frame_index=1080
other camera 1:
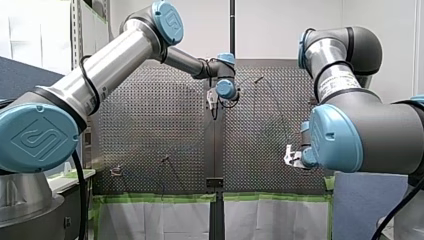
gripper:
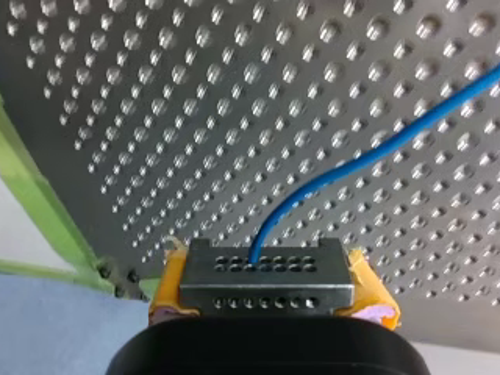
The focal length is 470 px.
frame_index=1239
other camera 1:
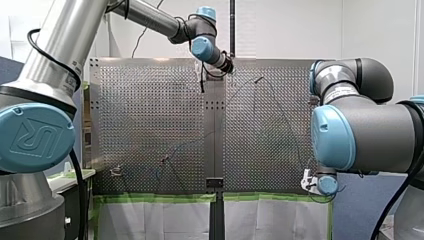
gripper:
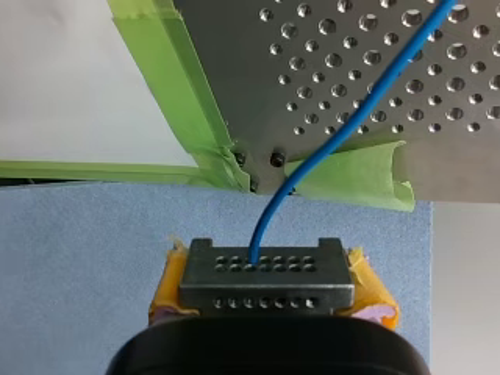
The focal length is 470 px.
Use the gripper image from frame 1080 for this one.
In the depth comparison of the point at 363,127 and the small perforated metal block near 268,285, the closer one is the small perforated metal block near 268,285.
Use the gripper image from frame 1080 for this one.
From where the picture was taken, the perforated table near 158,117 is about 276 mm away.
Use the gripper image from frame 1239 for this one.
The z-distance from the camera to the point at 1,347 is 641 mm.
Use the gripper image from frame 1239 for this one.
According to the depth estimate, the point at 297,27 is 248 mm from the camera.
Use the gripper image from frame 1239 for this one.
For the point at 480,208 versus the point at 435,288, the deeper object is the point at 435,288.
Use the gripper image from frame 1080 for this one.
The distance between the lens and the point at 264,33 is 219 mm.
